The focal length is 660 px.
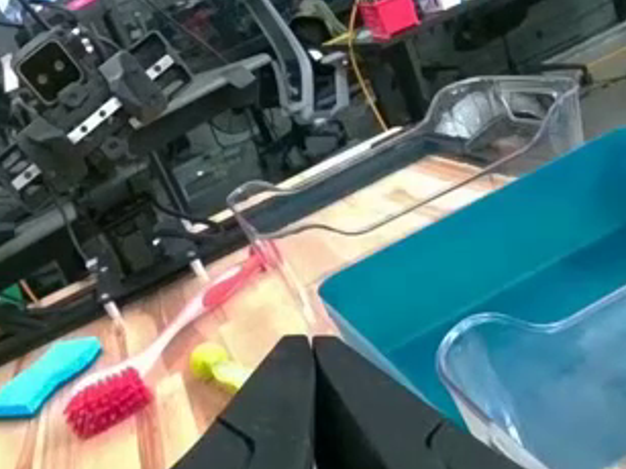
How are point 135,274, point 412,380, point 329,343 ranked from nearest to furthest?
point 329,343 → point 412,380 → point 135,274

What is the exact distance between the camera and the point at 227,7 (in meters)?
3.685

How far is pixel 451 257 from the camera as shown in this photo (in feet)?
1.478

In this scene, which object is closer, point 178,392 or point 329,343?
point 329,343

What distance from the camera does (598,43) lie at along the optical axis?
4024mm

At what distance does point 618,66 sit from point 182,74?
3.477 m

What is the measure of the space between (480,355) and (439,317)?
19.4cm

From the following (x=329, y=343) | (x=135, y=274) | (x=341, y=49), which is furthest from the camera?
(x=341, y=49)

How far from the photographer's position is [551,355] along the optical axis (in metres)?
0.271

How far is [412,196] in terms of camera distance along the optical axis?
2.306 feet

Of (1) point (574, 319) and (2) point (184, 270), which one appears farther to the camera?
(2) point (184, 270)

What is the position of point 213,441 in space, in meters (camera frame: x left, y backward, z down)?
(0.011, -0.068, 0.022)

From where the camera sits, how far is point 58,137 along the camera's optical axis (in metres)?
0.517

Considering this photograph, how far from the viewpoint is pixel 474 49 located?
367.0cm

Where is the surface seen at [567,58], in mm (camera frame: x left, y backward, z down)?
(-1473, -4006, -1026)

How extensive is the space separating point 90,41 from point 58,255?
0.534 meters

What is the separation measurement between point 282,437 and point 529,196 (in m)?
0.422

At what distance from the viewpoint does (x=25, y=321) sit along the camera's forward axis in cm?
71.9

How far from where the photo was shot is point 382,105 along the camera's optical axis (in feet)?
9.257

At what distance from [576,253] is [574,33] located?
13.698ft

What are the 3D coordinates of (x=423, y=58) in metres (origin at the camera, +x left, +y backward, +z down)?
(-0.606, -3.793, -0.987)

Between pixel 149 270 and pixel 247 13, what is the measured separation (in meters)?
2.887

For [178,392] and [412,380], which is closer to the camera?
[412,380]
